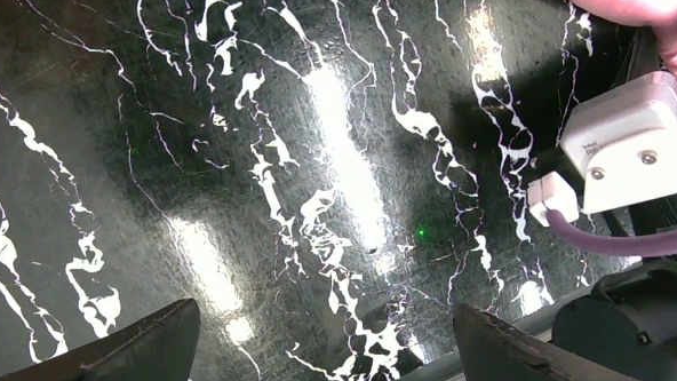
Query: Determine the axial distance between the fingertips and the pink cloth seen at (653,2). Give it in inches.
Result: Still 7.9 in.
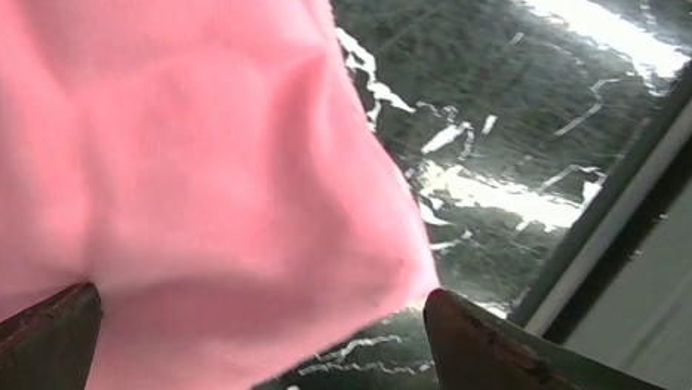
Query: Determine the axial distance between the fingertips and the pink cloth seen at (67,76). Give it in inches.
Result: Still 0.6 in.
